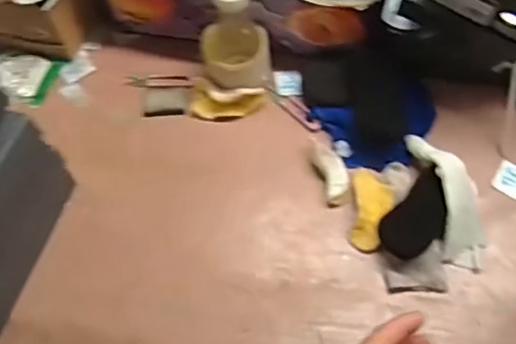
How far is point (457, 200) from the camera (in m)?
0.70
